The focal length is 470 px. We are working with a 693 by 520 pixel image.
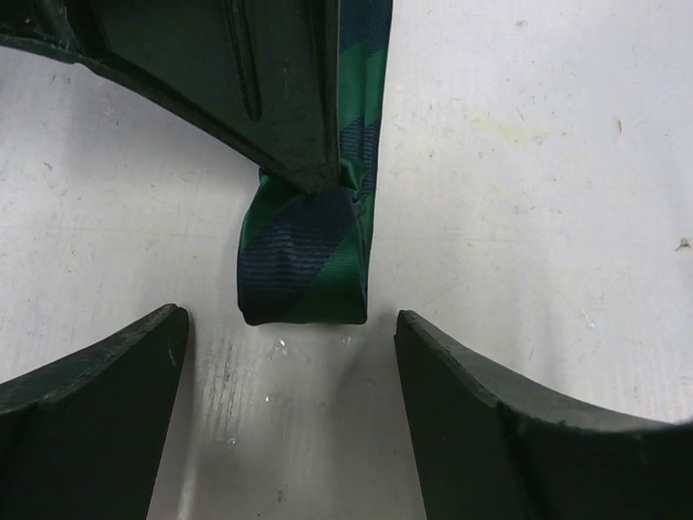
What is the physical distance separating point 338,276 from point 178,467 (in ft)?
0.250

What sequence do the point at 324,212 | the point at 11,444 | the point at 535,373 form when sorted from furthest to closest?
the point at 535,373 → the point at 324,212 → the point at 11,444

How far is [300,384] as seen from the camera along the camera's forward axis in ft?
0.485

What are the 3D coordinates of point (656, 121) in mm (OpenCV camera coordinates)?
(120, -54, 193)

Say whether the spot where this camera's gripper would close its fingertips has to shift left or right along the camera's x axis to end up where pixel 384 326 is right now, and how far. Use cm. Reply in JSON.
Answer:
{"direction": "right", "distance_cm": 3.1}

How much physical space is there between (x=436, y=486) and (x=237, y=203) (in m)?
0.109

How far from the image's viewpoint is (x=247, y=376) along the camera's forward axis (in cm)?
14.6

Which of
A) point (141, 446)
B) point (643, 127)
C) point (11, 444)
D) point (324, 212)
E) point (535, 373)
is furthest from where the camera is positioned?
point (643, 127)

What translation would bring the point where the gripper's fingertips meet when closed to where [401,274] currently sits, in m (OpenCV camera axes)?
(0.037, -0.014, 0.014)

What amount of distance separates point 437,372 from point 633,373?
0.096 m

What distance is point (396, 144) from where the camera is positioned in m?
0.177

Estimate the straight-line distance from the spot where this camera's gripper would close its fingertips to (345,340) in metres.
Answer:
0.020

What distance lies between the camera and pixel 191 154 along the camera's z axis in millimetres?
167

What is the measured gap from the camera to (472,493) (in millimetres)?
81

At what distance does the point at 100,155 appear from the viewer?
0.534 feet

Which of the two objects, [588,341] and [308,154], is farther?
[588,341]

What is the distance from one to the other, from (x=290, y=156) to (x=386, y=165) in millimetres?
53

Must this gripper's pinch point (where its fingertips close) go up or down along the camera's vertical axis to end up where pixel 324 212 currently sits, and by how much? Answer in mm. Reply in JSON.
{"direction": "up", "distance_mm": 32}

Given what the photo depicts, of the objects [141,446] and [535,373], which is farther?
[535,373]

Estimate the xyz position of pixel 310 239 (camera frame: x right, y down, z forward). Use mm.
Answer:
(-10, -5, 127)

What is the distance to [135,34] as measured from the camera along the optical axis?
0.102 meters

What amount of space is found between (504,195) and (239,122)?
0.333ft

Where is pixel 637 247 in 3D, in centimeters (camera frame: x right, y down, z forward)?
(10.3, -0.4, 17.6)

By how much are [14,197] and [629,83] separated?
0.238m

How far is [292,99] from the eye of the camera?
12.4cm

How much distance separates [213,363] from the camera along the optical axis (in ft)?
0.480

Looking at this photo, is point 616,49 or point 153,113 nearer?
point 153,113
